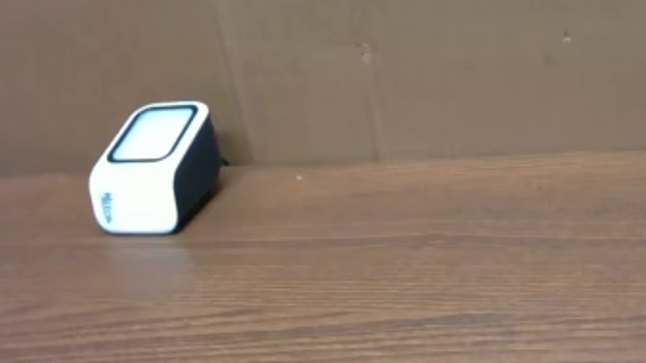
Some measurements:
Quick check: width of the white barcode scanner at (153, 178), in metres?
approximately 0.115 m
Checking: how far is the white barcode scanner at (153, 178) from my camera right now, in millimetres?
approximately 555 mm
